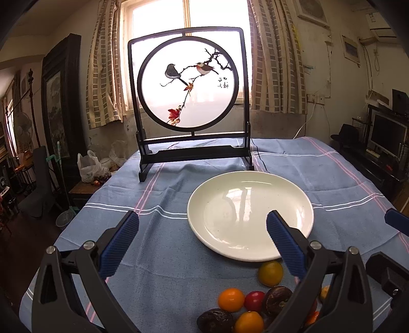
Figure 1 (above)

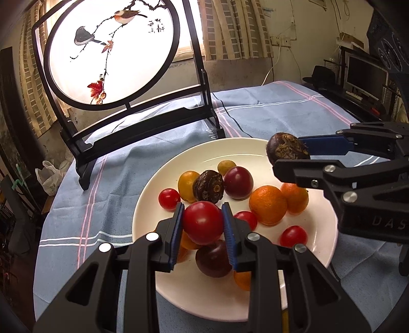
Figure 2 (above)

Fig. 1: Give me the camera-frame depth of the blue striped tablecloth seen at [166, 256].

~0.228 m

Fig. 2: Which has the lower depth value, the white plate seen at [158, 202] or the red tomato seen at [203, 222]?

the red tomato

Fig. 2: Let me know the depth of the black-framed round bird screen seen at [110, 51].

~0.201 m

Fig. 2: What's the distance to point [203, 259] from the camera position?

~0.126 m

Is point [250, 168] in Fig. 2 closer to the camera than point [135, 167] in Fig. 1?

yep

